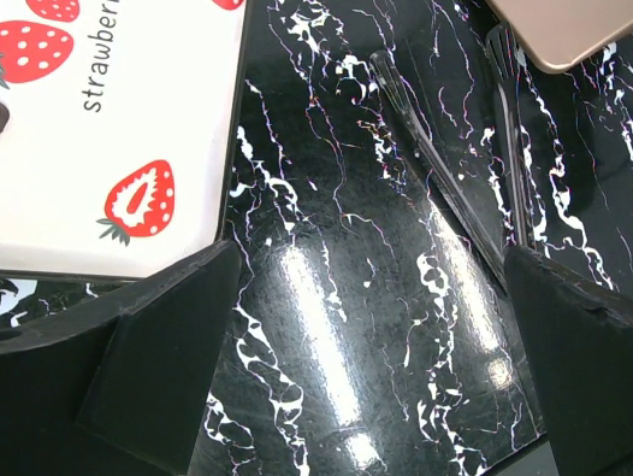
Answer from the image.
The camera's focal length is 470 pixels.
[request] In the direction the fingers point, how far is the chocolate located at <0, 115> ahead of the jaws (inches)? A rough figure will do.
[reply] 7 inches forward.
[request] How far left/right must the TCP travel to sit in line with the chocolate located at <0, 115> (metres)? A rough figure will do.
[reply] About 0.26 metres left, I think.
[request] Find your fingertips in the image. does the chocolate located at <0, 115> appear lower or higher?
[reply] The chocolate located at <0, 115> is higher in the image.
